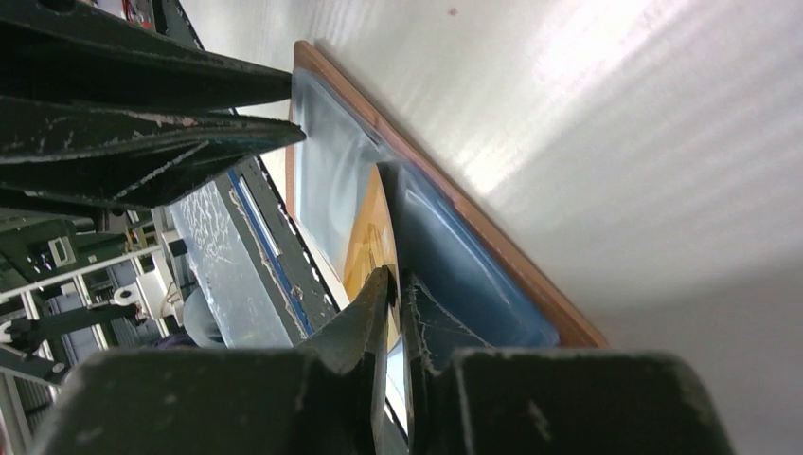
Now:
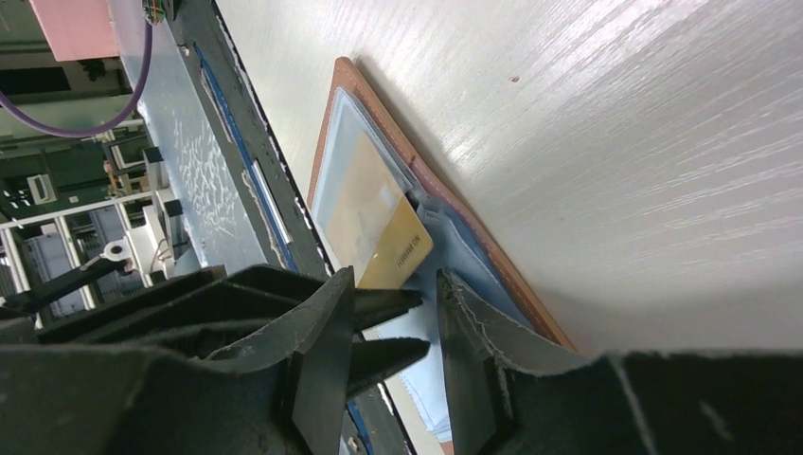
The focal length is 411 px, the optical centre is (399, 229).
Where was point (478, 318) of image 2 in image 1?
on the gripper
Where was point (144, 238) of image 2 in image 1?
[153, 283]
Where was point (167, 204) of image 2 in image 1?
[171, 244]
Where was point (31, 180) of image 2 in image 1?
[52, 244]
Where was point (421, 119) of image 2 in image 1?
[375, 83]
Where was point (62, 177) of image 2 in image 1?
[81, 238]
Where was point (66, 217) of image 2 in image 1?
[84, 275]
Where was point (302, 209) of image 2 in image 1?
[286, 216]
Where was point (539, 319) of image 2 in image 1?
[509, 266]
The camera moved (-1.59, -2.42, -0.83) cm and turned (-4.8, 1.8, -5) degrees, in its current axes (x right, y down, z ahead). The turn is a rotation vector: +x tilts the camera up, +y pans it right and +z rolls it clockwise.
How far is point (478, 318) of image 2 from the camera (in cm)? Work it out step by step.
Match in image 1: it moves with the camera, so can't triangulate
Estimated depth ≈ 9.5 cm
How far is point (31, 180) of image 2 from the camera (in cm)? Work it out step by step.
Match in image 1: (52, 244)
Lens distortion: small
Corrected for the turn = (52, 244) rotated by (4.8, -1.8, 5) degrees = (30, 178)
Shift in y = 178 − 180 = -2 px, too small to triangulate
Estimated depth ≈ 413.6 cm
